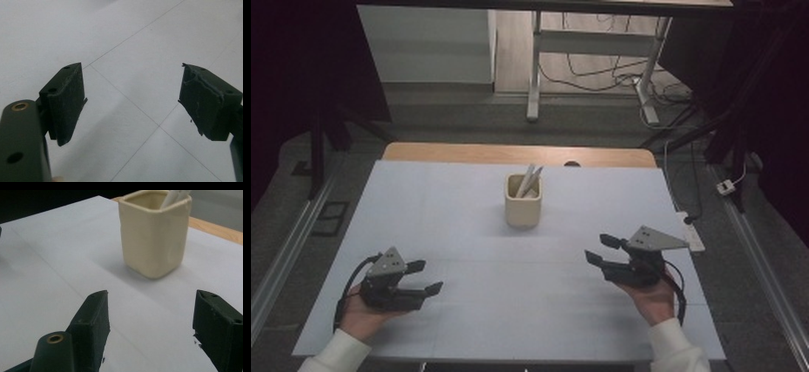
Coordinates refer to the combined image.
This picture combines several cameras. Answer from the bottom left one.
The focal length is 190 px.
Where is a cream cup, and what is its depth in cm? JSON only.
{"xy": [153, 232], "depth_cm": 23.5}
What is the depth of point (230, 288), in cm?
27.6
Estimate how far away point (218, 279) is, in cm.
29.2
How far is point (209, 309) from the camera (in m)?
0.085
